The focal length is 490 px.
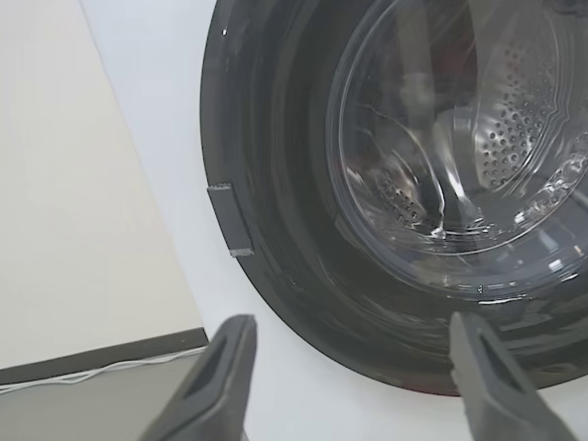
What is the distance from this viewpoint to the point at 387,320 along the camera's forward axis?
44.8cm

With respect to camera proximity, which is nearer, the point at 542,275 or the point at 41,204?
the point at 542,275

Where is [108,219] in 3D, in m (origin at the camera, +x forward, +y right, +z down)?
(1.096, -0.388, 0.002)

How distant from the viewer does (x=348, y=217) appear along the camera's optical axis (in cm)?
44.1

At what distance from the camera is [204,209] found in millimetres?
448

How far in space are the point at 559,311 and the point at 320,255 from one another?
0.241 metres

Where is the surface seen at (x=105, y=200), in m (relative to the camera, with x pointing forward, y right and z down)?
(1.081, -0.386, -0.037)

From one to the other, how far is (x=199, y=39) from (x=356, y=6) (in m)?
0.120

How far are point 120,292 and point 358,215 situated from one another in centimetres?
86.8

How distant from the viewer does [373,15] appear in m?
0.386

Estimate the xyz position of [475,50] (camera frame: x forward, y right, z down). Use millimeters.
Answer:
(406, 151, -142)

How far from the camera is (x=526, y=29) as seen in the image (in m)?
0.399

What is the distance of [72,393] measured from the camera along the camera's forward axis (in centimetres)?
111.6

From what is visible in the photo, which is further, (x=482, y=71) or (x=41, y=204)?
(x=41, y=204)

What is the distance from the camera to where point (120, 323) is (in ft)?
3.910

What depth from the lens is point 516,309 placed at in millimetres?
442

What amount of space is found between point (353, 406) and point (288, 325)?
139 mm

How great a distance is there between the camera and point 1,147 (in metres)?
1.051

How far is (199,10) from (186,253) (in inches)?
7.89

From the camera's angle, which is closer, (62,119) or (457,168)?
(457,168)

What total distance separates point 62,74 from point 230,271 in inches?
27.74
